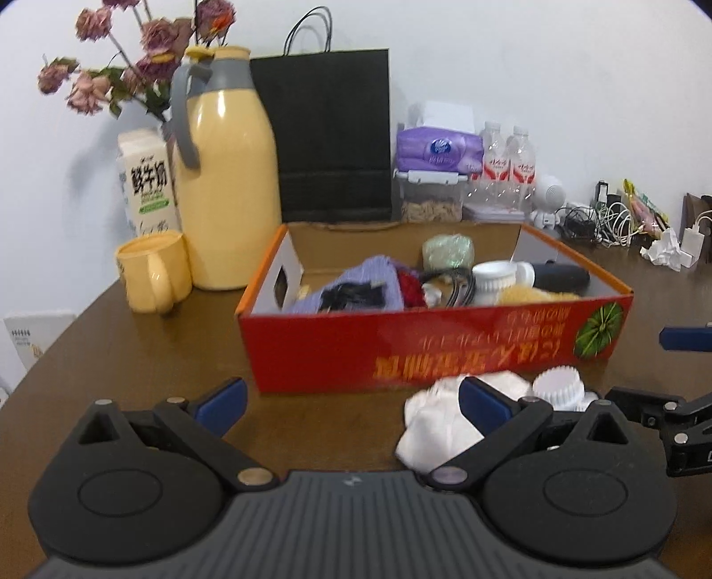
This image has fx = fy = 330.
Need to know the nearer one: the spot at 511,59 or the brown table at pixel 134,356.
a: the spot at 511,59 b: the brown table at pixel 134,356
b
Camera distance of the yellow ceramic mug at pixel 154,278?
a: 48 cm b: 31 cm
b
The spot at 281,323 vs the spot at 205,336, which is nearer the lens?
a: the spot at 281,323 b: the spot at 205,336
a
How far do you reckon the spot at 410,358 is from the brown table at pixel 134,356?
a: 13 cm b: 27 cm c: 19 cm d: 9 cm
b
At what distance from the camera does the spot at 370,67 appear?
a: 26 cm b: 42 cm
b
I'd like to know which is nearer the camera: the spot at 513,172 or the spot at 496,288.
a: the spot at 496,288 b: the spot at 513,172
a
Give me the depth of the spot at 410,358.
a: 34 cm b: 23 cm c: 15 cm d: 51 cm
b
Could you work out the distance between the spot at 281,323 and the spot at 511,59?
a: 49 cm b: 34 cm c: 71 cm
c
